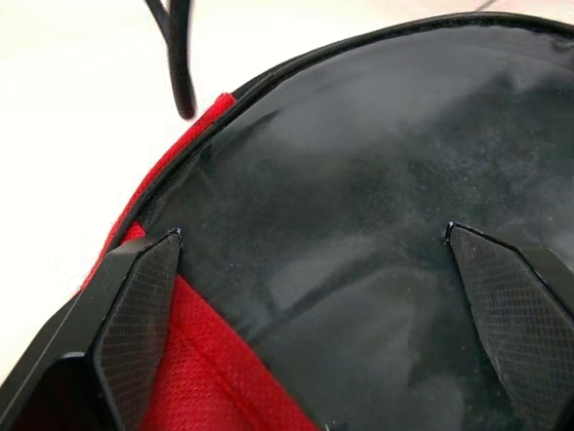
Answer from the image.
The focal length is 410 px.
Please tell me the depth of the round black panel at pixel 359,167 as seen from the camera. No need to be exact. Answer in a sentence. The distance from the camera to the round black panel at pixel 359,167 comes out to 12 cm.
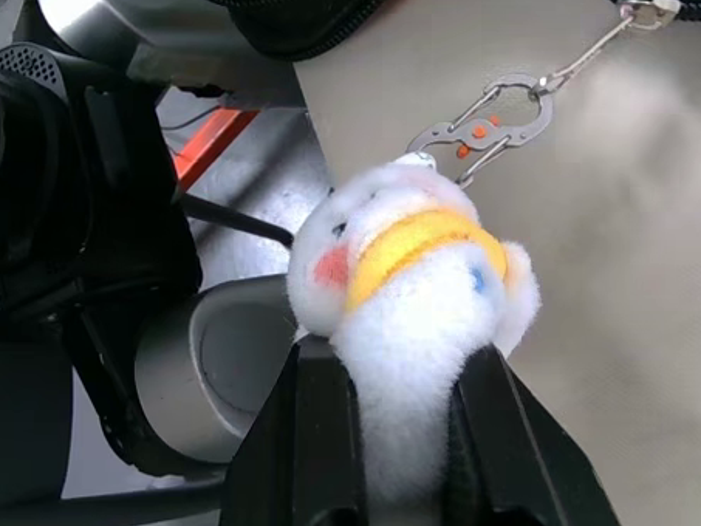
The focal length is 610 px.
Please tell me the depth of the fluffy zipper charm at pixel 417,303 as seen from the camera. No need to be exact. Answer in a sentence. The distance from the camera to the fluffy zipper charm at pixel 417,303 comes out to 8 cm.
